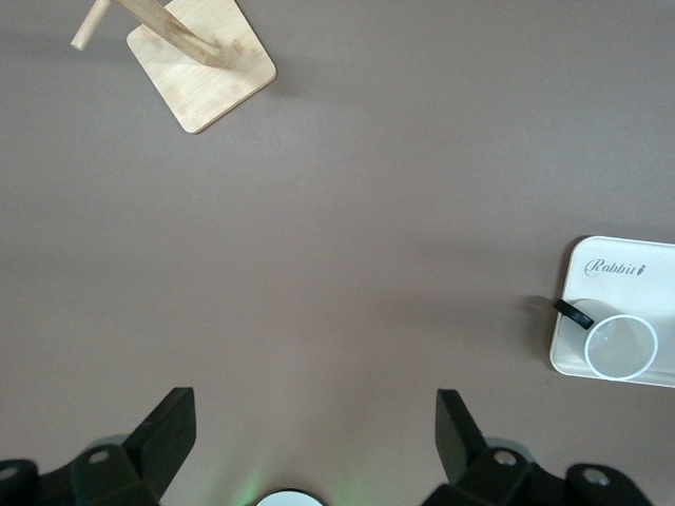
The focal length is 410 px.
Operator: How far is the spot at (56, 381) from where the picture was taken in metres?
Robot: 0.687 m
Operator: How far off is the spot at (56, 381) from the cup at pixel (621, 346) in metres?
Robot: 0.908 m
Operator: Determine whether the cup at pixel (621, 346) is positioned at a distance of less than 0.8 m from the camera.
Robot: yes
